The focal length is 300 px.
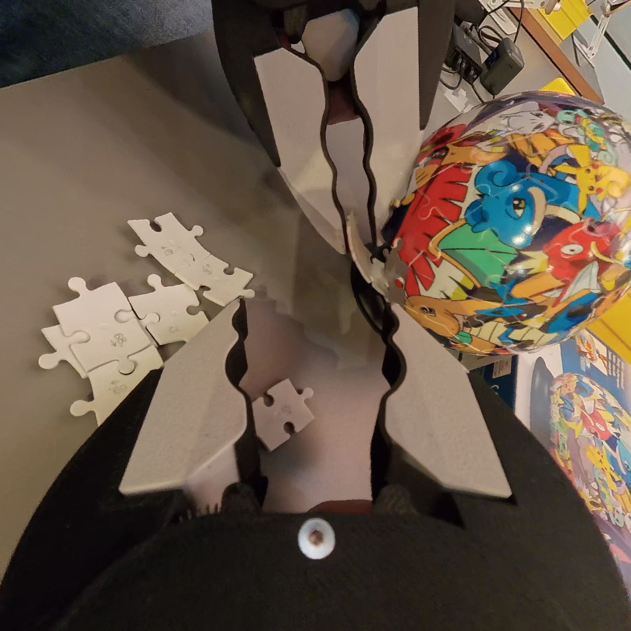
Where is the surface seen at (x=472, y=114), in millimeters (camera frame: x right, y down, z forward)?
(68, -86, 135)

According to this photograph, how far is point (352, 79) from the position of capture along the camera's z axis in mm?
132

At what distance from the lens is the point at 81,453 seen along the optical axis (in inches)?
2.53

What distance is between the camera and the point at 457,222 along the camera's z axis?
123mm

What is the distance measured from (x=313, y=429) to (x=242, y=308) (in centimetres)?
7.3

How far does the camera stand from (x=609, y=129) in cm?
11.4

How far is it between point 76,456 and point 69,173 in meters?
0.142

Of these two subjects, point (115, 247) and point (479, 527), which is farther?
point (115, 247)

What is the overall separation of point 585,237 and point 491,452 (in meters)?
0.093

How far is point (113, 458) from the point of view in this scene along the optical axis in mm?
64

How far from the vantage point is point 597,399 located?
0.199 metres

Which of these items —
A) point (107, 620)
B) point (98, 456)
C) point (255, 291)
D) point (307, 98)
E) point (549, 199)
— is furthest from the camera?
point (255, 291)

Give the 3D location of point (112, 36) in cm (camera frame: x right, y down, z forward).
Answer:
(-15.6, -21.3, 24.4)

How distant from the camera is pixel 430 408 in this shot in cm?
7.7

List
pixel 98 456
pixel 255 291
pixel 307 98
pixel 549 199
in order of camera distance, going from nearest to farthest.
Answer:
pixel 98 456 < pixel 549 199 < pixel 307 98 < pixel 255 291

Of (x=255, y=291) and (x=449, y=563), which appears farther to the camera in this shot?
(x=255, y=291)

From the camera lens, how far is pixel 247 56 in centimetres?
13.1

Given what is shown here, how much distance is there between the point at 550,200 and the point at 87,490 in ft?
0.522

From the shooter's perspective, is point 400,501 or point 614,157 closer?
point 400,501

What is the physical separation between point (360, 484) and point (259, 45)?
204 mm

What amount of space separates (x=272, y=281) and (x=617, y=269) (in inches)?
6.00

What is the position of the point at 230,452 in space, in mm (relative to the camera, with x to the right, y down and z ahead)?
(-19, 31, 66)

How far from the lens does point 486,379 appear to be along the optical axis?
0.191 meters
